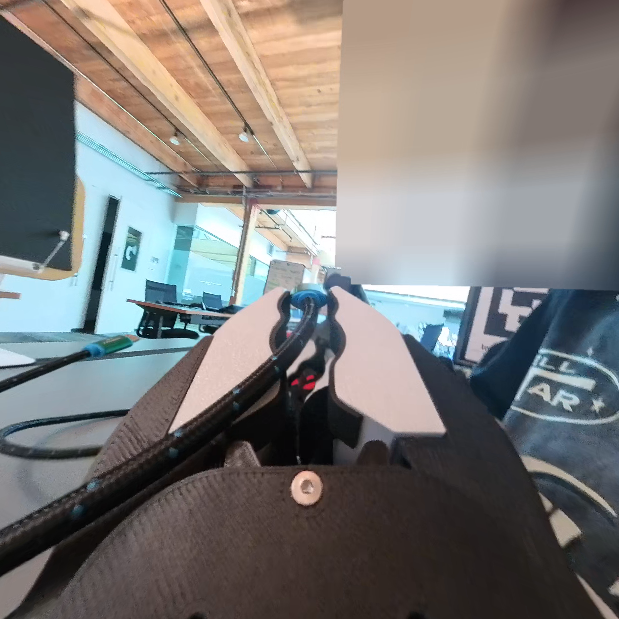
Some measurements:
The camera sees the blue-collared plug @ (308,298) at a depth of 4.8 in.
The distance from the camera to the spot at pixel (244,113) is 140.9 in.
Given the spot at pixel (141,171) and the spot at pixel (72,186), the farther one from the lens is the spot at pixel (141,171).
The range from the camera to the spot at pixel (142,55) is 110.1 in.
Between the spot at pixel (412,347) and the spot at pixel (13,106), the one closer to the camera is the spot at pixel (412,347).
